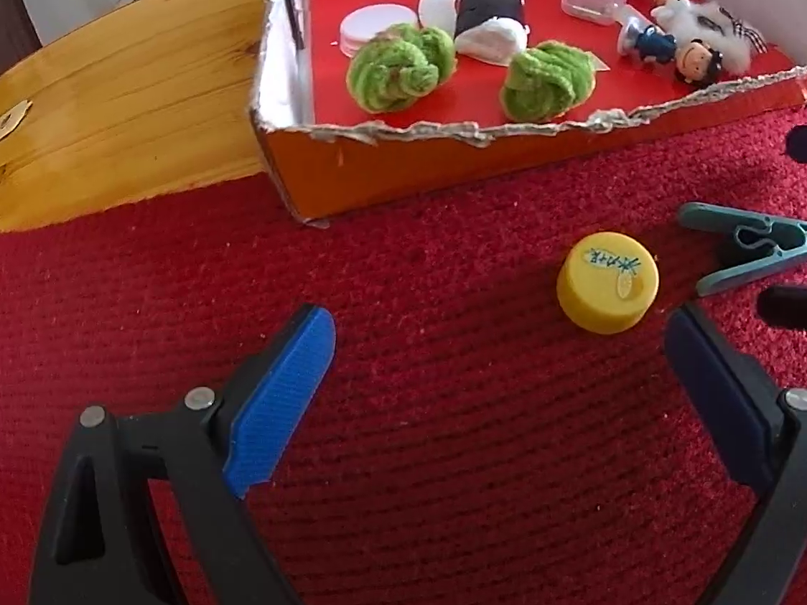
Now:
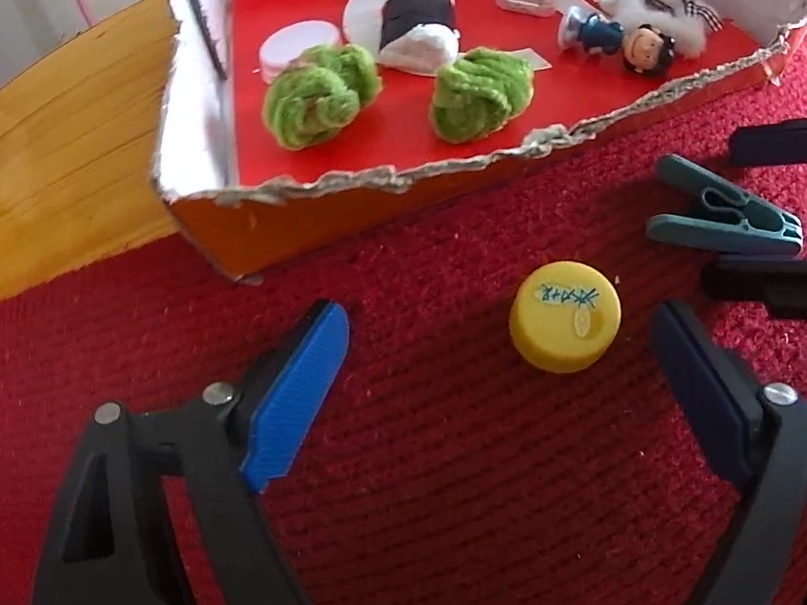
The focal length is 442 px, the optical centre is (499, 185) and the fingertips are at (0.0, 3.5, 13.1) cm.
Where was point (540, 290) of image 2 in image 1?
[589, 253]
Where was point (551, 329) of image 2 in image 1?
[596, 288]
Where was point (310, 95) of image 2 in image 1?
[394, 65]
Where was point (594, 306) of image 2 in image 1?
[635, 273]
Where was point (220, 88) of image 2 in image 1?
[298, 55]
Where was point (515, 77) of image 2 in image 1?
[581, 69]
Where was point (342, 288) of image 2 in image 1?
[407, 238]
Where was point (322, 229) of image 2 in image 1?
[397, 181]
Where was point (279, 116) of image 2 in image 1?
[363, 80]
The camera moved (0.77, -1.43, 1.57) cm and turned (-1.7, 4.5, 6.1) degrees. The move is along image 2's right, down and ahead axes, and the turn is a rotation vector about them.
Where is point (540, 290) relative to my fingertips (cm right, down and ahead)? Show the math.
In image 1: (589, 253)
Lens distortion: small
Without the rotation = (589, 253) rotated by (1.7, -4.5, -6.1) degrees = (559, 231)
Shift in y = 231 − 290 = -59 px
Pixels from centre = 231 − 185 = 46 px
Depth = (focal length × move down − pixels from centre × move ahead) ÷ shift = (442 × (-1.43) − 46 × 1.57) ÷ (-59) = (-632.06 − 72.22) ÷ (-59) = -704.28 ÷ (-59) = 11.9 cm
Right of the camera = (x − centre x) × depth ÷ focal length = (540 − 499) × 11.9 ÷ 442 = 1.1 cm
Down from the camera = (y − centre y) × depth ÷ focal length = (290 − 185) × 11.9 ÷ 442 = 2.8 cm
From the fingertips = (right, down, depth) − fingertips = (1.1, 2.8, 11.9) − (0.0, 3.5, 13.1) = (1.1, -0.7, -1.2) cm
Between the fingers? yes
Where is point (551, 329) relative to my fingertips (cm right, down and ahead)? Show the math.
In image 1: (596, 288)
Lens distortion: small
Without the rotation = (596, 288) rotated by (1.7, -4.5, -6.1) degrees = (569, 264)
Shift in y = 264 − 329 = -65 px
Pixels from centre = 264 − 185 = 79 px
Depth = (focal length × move down − pixels from centre × move ahead) ÷ shift = (442 × (-1.43) − 79 × 1.57) ÷ (-65) = (-632.06 − 124.03) ÷ (-65) = -756.09 ÷ (-65) = 11.6 cm
Right of the camera = (x − centre x) × depth ÷ focal length = (551 − 499) × 11.6 ÷ 442 = 1.4 cm
Down from the camera = (y − centre y) × depth ÷ focal length = (329 − 185) × 11.6 ÷ 442 = 3.8 cm
From the fingertips = (right, down, depth) − fingertips = (1.4, 3.8, 11.6) − (0.0, 3.5, 13.1) = (1.4, 0.3, -1.5) cm
Between the fingers? yes
